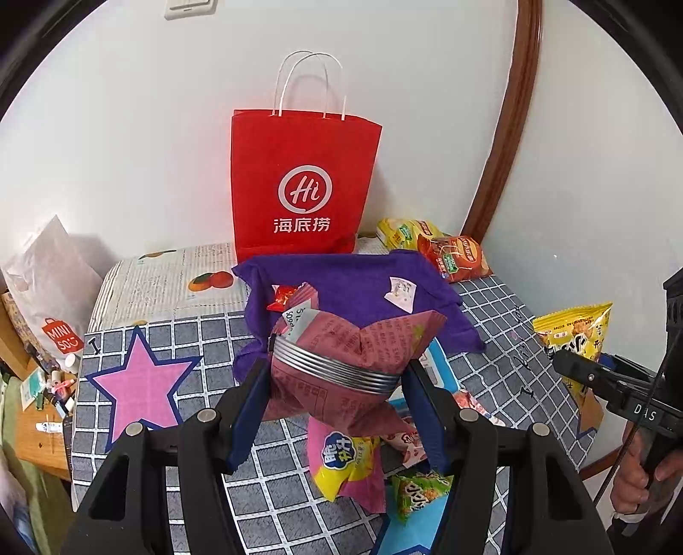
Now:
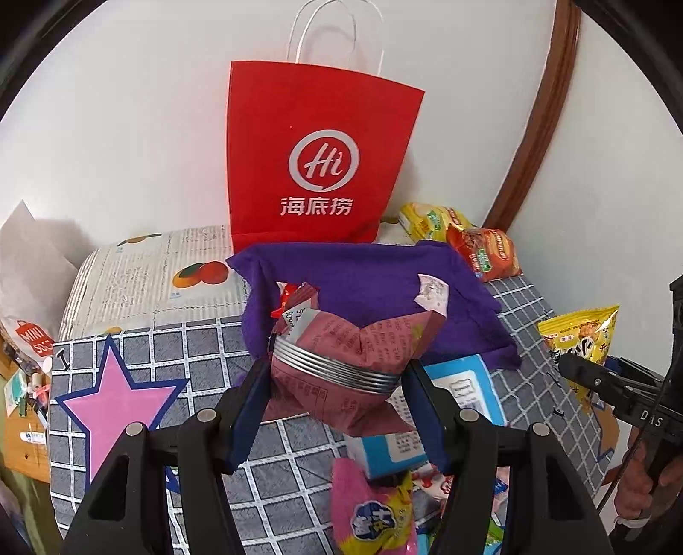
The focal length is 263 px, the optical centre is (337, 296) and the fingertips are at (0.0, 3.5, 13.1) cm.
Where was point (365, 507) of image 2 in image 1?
[331, 437]
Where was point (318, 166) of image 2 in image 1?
[301, 194]
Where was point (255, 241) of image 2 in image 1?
[254, 254]
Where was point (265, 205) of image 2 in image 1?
[261, 226]
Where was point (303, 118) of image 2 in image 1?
[287, 157]
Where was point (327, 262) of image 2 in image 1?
[312, 269]
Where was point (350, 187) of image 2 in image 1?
[327, 208]
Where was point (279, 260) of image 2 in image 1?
[274, 267]
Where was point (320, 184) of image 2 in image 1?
[303, 207]
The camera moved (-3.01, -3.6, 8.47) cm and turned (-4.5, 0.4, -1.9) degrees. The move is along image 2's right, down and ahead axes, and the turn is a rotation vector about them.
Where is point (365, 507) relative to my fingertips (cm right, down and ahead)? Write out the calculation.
In image 1: (331, 437)
Lens distortion: too large to triangulate
Estimated depth ≈ 13.8 cm
Right of the camera ≈ 1.9 cm
Down from the camera ≈ 14.7 cm
From the fingertips = (right, down, depth) − fingertips = (1.9, 14.7, 13.8) − (0.0, 3.5, 13.1) = (1.9, 11.2, 0.7) cm
Between the fingers? no
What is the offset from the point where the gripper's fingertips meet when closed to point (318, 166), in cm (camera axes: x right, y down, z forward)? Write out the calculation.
In image 1: (301, 194)
Lens distortion: too large to triangulate
Estimated depth ≈ 28.3 cm
Right of the camera ≈ -2.2 cm
Down from the camera ≈ -15.3 cm
From the fingertips = (right, down, depth) − fingertips = (-2.2, -15.3, 28.3) − (0.0, 3.5, 13.1) = (-2.2, -18.8, 15.2) cm
Between the fingers? no
